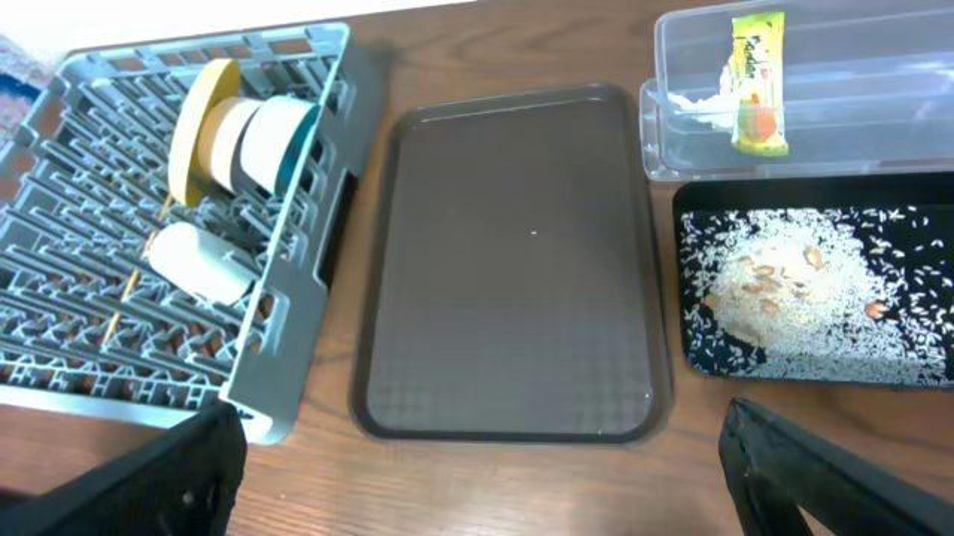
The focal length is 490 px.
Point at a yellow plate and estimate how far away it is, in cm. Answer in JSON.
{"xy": [216, 82], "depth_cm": 52.4}
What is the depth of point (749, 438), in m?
0.081
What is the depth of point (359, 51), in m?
0.606
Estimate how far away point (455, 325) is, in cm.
49.7
